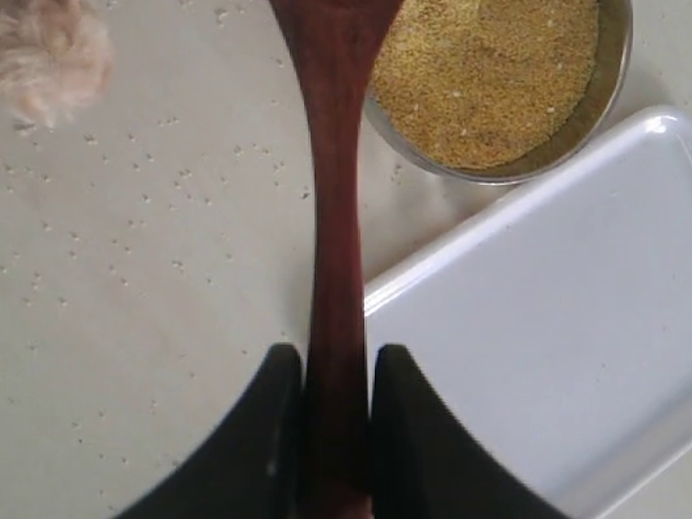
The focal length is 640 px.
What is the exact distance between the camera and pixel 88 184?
30.3cm

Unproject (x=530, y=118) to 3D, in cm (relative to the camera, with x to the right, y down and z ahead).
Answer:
(9.0, -6.9, 31.4)

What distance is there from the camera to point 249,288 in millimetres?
331

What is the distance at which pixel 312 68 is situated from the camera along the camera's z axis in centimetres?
11.8

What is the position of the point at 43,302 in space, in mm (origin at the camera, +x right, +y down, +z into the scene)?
(-141, 20, 305)

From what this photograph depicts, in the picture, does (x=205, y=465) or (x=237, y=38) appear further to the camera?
(x=237, y=38)

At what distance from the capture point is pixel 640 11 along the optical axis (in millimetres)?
374

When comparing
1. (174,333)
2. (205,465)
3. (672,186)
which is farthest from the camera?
(672,186)

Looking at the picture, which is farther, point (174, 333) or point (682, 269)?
point (682, 269)

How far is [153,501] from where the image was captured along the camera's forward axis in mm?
71

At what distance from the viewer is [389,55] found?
0.288 metres

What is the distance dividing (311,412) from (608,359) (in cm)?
33.6

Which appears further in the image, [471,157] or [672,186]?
[672,186]

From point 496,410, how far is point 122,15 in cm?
28.9

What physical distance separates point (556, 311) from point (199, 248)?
0.207 meters

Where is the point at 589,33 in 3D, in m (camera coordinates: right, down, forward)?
(0.117, -0.109, 0.310)

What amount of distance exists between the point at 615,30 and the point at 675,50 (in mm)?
109

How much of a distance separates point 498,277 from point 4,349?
0.836 feet

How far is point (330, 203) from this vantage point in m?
0.111

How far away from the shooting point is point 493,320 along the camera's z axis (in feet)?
1.217

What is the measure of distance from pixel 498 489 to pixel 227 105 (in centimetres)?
27.2

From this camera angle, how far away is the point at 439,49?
0.301m

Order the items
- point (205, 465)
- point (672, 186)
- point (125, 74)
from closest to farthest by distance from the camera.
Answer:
point (205, 465), point (125, 74), point (672, 186)
